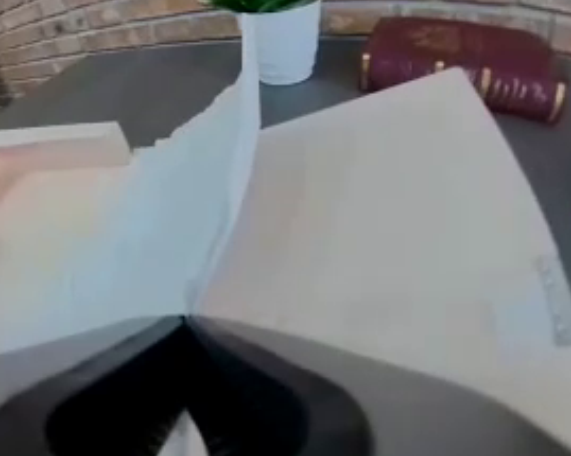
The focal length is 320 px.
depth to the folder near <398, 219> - 6.8 inches
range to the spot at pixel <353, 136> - 8.7 inches
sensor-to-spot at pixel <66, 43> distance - 25.1 inches
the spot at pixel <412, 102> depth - 8.5 inches
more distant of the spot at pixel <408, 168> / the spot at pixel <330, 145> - the spot at pixel <330, 145>
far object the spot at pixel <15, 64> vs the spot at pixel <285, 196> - the spot at pixel <15, 64>
